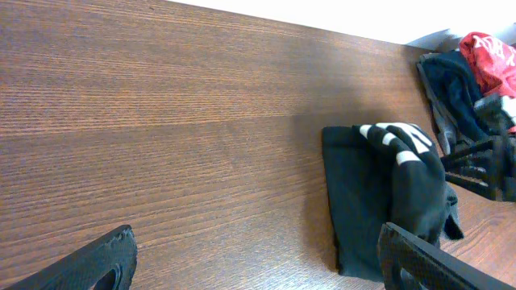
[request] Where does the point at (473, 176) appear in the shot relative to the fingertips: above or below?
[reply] above
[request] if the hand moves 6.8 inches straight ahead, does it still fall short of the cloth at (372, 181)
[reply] yes
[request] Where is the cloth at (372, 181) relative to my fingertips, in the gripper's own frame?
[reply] 154 millimeters to the right, 127 millimeters down, 225 millimeters forward
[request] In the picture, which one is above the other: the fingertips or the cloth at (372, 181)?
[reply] the cloth at (372, 181)
